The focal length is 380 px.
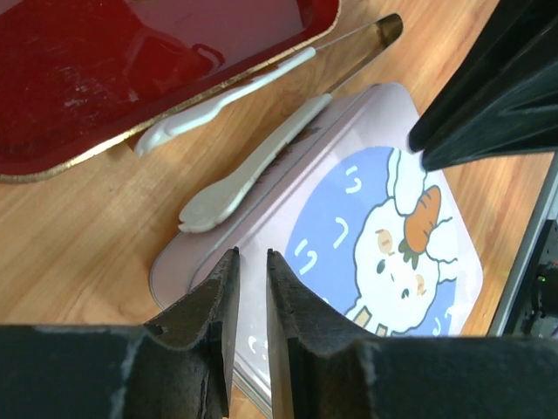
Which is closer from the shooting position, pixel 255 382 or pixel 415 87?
pixel 255 382

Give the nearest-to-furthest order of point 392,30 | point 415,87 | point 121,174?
point 121,174, point 392,30, point 415,87

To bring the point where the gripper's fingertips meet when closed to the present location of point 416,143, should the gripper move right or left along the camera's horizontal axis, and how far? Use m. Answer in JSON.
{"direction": "right", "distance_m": 0.075}

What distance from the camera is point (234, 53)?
0.22 meters

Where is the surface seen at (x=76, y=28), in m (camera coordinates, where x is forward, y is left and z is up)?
(0.171, 0.095, 0.085)

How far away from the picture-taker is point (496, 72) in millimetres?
164

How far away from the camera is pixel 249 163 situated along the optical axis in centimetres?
20.9

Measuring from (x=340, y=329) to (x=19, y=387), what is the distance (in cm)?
5.9

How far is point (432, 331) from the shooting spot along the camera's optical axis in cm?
25.5

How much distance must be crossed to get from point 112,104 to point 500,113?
0.17 meters

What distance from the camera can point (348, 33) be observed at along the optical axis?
0.26 meters

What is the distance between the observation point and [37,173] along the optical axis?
146mm

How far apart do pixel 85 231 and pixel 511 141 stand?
0.20m

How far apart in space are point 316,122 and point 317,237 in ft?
0.26

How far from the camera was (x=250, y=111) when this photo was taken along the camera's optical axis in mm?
233

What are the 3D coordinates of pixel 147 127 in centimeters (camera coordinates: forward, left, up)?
(17.8, 6.3, 3.9)

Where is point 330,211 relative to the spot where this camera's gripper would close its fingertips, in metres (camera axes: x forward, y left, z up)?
(0.045, -0.037, 0.018)

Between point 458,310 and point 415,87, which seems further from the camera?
point 415,87

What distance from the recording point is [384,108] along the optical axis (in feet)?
0.72

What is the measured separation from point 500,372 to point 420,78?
0.36m

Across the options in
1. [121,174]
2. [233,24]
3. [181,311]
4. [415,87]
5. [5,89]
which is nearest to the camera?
[181,311]

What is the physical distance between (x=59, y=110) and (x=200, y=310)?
135 mm

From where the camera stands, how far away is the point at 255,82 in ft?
0.66

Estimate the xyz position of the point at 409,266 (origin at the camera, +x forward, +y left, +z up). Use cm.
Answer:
(23.7, -8.0, -3.5)

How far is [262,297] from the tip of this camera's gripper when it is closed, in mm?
28

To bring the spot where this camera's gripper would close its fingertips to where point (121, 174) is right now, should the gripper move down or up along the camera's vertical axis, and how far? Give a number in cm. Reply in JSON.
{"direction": "up", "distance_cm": 3.7}

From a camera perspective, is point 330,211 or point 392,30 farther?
point 392,30
